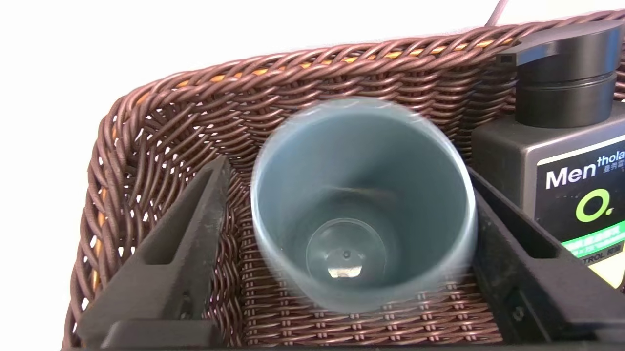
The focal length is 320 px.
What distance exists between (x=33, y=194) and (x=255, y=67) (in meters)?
0.234

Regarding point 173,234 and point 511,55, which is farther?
point 511,55

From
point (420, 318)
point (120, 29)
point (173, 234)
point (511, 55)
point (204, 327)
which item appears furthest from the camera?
point (420, 318)

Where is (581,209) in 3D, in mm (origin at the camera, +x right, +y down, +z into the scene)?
(114, 14, 131)

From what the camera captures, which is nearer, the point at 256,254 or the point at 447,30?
the point at 447,30

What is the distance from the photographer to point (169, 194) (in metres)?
0.157

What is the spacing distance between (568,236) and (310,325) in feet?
0.453

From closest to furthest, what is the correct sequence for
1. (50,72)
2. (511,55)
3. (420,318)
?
(511,55)
(50,72)
(420,318)

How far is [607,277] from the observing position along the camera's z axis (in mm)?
151

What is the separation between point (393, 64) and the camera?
0.455 ft

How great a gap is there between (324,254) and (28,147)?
0.224 metres

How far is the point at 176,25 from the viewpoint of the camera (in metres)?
0.134

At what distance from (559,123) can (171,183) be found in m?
0.175

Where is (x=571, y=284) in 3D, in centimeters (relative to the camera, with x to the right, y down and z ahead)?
(6.0, 2.5, 7.1)

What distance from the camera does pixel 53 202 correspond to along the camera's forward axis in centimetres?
24.6

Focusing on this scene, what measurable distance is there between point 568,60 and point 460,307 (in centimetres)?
14.1

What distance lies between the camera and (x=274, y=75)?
0.461 ft

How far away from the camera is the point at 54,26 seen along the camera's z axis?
130mm

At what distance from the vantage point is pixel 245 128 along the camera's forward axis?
169 millimetres

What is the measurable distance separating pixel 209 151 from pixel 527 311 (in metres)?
0.154

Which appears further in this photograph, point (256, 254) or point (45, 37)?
point (256, 254)

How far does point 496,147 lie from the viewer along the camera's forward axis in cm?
13.1

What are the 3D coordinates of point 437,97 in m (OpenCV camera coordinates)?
(0.063, -0.040, 0.158)
